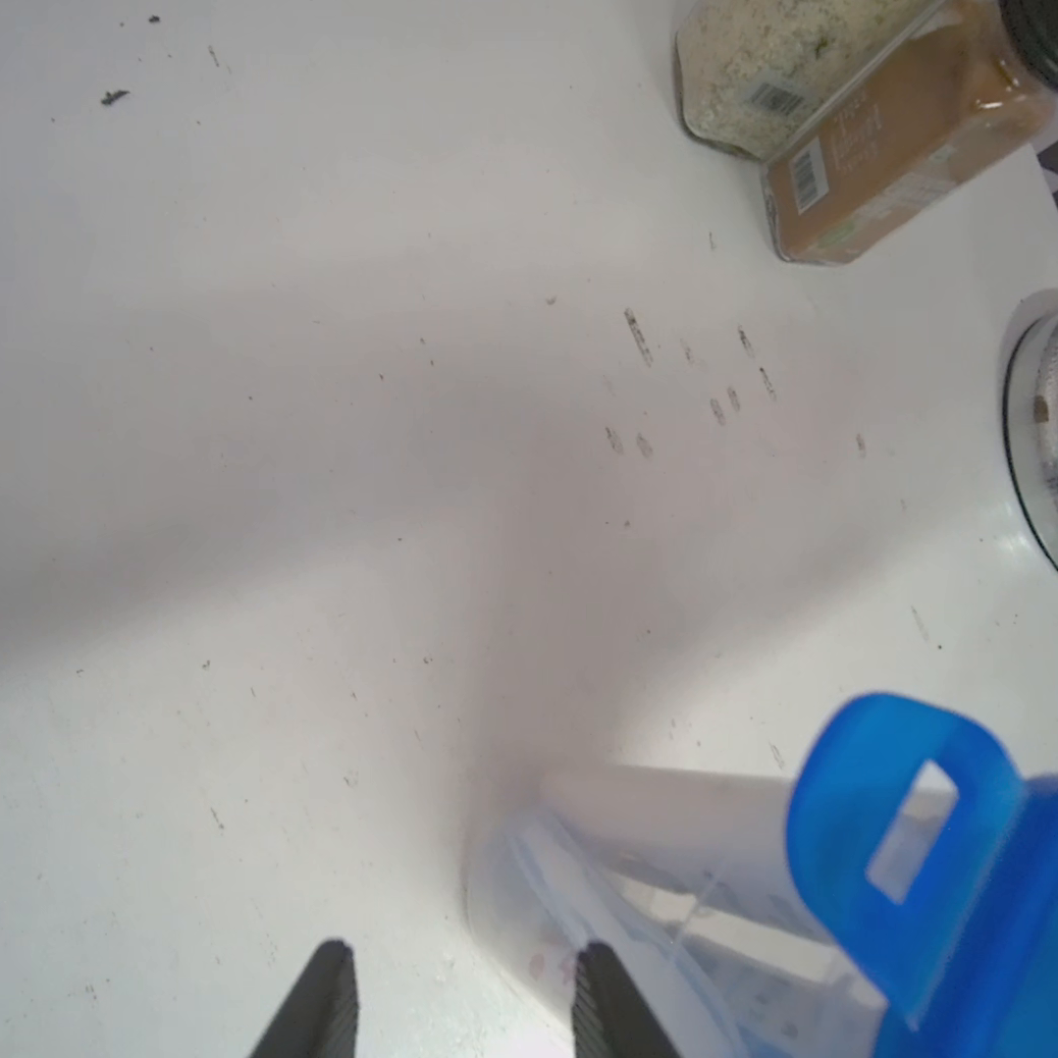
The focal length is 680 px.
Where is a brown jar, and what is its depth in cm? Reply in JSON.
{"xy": [955, 99], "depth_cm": 22.9}
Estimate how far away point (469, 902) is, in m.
0.206
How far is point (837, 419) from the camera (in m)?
0.296
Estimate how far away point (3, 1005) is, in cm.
16.2
